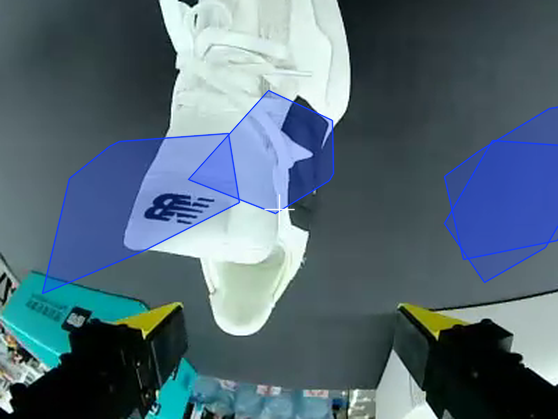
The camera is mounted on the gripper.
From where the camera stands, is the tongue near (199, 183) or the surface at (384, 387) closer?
The tongue near (199, 183).
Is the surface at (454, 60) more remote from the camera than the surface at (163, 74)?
No.
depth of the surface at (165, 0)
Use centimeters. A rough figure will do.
11 cm.
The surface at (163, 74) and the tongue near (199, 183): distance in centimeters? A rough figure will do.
17 cm.
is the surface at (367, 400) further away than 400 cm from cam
No.
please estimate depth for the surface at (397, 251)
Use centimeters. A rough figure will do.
30 cm.
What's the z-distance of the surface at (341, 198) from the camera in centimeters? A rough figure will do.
27 cm.
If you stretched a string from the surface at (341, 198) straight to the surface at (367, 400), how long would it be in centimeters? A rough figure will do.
309 cm.
